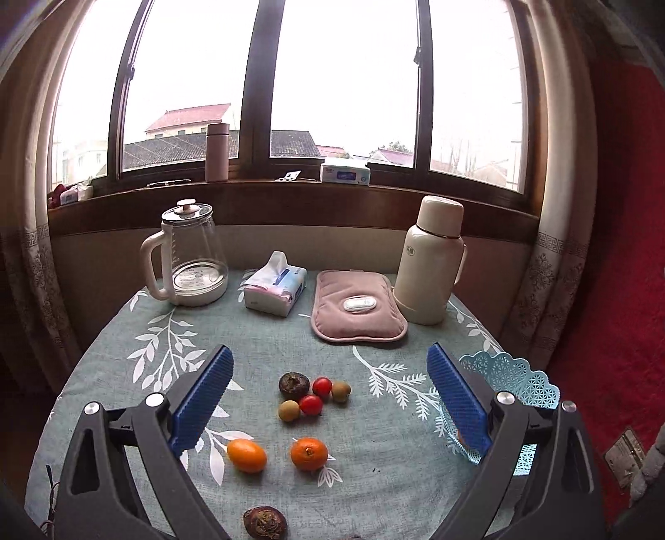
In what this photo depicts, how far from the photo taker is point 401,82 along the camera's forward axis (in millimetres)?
656

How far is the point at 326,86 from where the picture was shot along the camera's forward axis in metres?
0.652

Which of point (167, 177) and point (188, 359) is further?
point (167, 177)

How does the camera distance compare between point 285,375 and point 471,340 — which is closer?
point 285,375

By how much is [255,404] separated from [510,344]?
1048mm

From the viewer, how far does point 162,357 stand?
0.335 m

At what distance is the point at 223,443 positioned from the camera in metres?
0.238

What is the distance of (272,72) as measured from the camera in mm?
600

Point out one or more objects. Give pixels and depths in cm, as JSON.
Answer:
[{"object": "table", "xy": [266, 345], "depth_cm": 39.9}, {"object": "dark wrinkled fruit", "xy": [294, 383], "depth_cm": 31.6}]

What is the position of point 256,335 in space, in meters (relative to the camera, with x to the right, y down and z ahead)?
(-0.125, 0.105, 0.415)

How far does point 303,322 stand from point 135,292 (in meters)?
0.628

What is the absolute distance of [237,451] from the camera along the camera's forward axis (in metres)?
0.207

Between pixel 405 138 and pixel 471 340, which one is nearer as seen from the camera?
pixel 471 340

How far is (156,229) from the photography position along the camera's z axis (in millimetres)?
611

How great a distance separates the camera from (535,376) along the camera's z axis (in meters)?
0.283

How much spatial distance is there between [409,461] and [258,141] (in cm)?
84.5

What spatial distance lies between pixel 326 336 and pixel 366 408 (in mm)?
152

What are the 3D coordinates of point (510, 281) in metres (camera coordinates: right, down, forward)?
(0.729, 0.027, 0.847)
